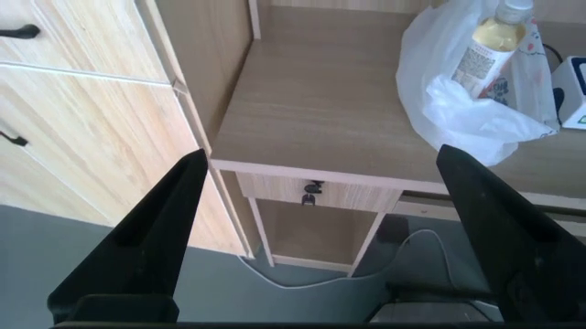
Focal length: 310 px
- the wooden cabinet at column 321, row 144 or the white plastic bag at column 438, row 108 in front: the white plastic bag
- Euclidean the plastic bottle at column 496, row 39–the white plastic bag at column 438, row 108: 14.8 centimeters
